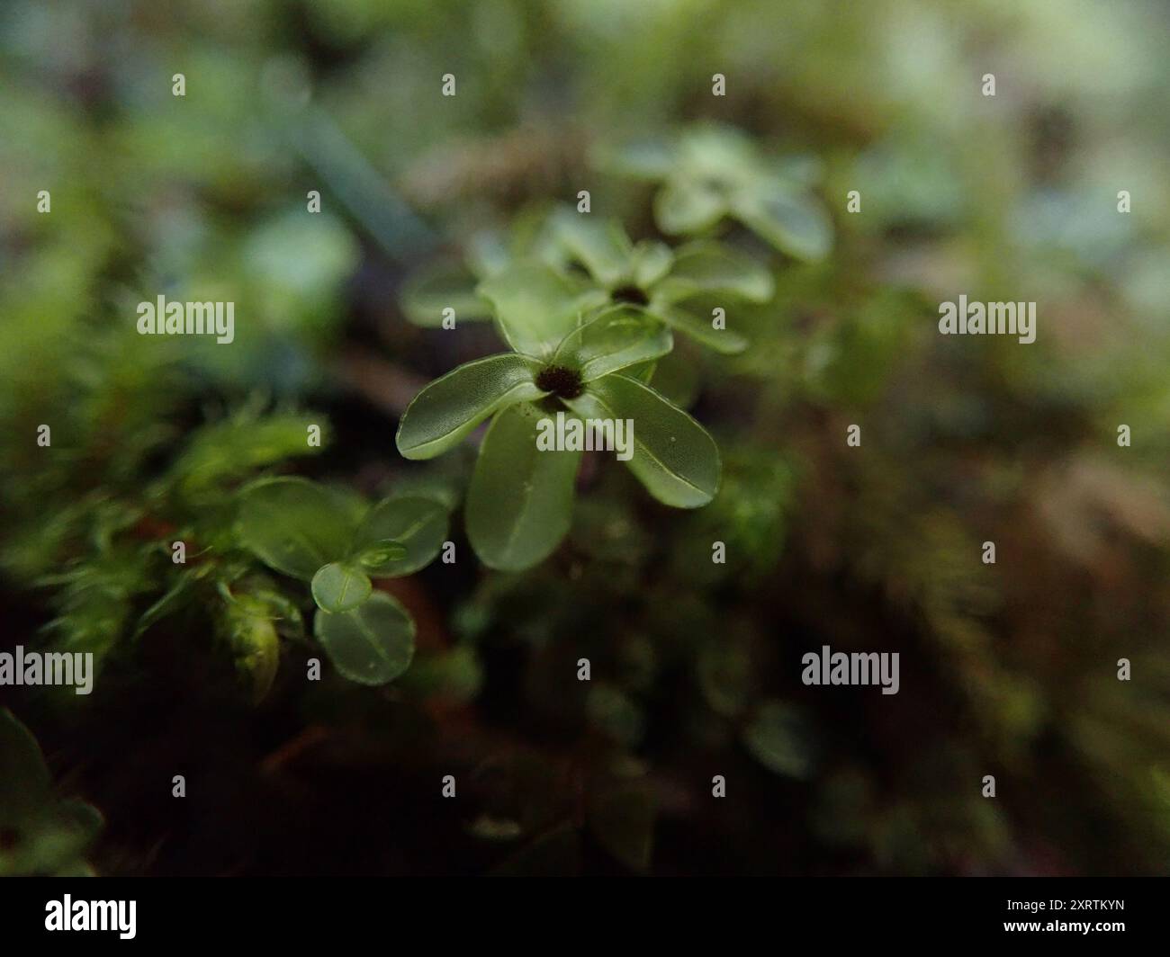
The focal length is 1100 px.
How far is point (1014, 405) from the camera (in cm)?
4.6
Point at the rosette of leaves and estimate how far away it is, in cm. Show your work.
Location: (599, 267)
Edges: (417, 274), (771, 281)
Size in the image = sqrt((771 - 417)^2 + (281 - 274)^2) = 354 px
Physical size ≈ 1.1 cm
Distance = focal length * physical size / size in the image = 1100 * 1.1 / 354 = 3.4 cm
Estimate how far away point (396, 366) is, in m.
0.045
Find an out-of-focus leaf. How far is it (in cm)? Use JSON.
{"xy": [293, 524], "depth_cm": 3.0}
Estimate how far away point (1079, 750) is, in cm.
4.0
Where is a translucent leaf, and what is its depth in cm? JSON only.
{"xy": [518, 493], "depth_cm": 3.0}
